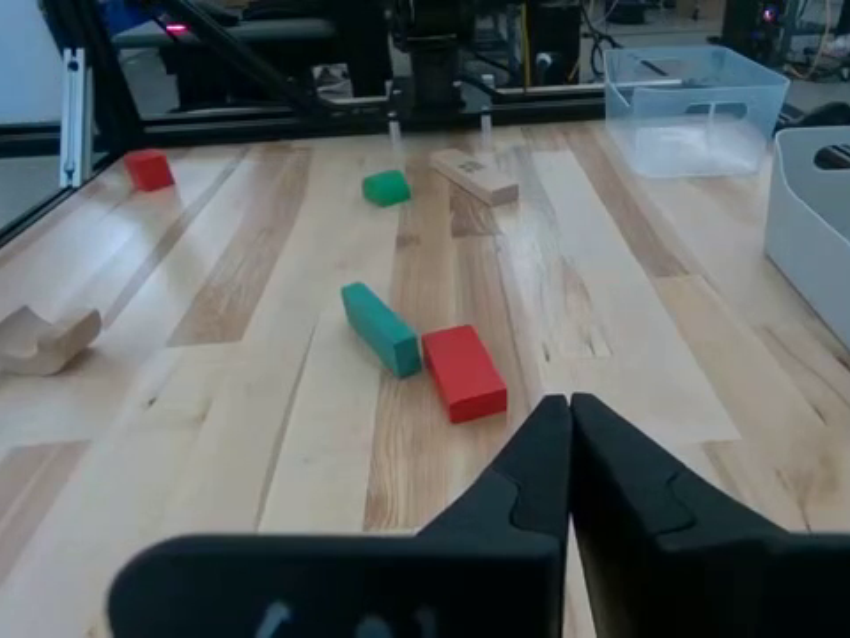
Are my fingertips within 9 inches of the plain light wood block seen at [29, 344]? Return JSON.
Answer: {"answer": false}
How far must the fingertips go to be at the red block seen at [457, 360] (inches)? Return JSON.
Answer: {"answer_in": 7.9}
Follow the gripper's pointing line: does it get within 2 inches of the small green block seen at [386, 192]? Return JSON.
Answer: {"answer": false}
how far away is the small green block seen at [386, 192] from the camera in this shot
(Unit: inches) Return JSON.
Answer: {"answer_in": 20.0}
